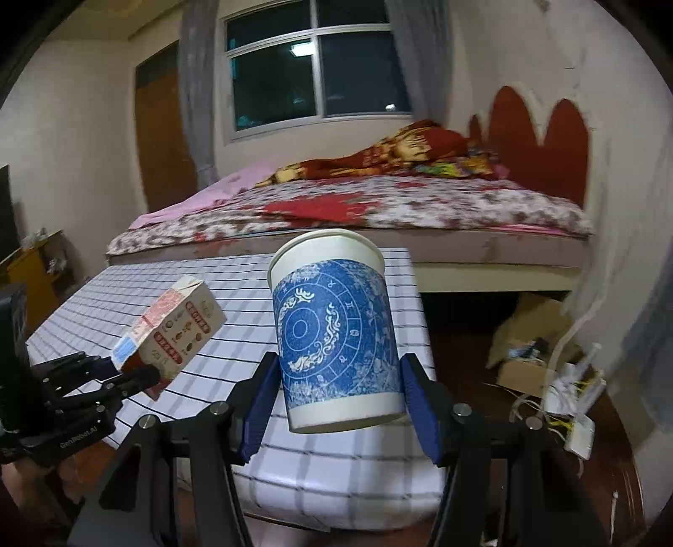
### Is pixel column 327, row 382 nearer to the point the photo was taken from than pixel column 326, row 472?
Yes.

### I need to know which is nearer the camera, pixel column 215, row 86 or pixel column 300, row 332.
Should be pixel column 300, row 332.

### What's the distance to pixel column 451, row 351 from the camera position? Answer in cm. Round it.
Around 86 centimetres.

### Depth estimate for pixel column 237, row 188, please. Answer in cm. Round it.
I'd say 126 centimetres.

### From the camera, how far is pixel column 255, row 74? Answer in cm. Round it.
Approximately 158 centimetres.

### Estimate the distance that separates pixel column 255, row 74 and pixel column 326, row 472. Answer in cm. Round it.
They're about 257 centimetres apart.

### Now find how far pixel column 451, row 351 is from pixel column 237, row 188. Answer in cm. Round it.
Around 130 centimetres, point to point.

